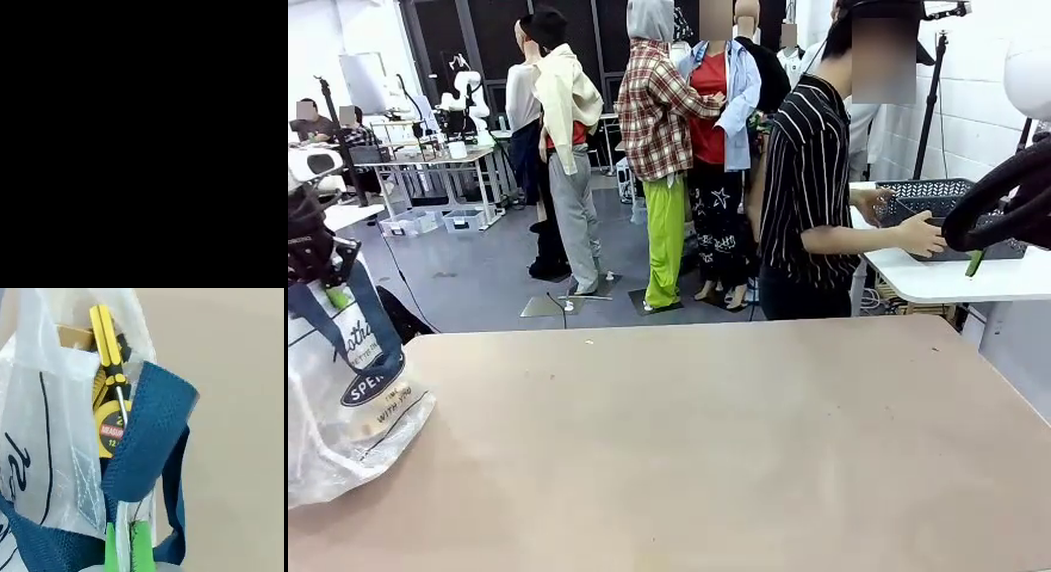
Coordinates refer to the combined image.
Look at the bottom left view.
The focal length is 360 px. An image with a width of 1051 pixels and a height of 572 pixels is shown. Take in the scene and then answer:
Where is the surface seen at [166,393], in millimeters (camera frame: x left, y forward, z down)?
(-9, 129, -13)

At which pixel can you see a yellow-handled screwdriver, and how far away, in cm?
(108, 353), 14.1 cm

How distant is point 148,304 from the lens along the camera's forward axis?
15.06 inches

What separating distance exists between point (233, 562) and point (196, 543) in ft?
0.21

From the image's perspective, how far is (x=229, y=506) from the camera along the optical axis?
1.426 ft

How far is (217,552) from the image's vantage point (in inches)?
17.31

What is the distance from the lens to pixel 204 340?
0.40 metres

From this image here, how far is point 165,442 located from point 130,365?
0.04 m

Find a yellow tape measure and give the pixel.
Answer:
(112, 426)

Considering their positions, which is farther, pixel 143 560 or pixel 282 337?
pixel 282 337

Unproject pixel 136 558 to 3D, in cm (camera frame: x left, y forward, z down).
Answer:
(0.2, 12.5, 4.6)

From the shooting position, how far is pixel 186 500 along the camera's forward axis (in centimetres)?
42.6

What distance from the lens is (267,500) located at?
1.444 ft

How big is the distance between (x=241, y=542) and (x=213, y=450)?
132mm

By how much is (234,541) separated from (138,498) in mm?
350

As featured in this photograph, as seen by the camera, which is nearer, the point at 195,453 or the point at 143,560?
the point at 143,560

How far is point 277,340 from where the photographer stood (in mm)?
407

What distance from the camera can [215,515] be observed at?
434 mm
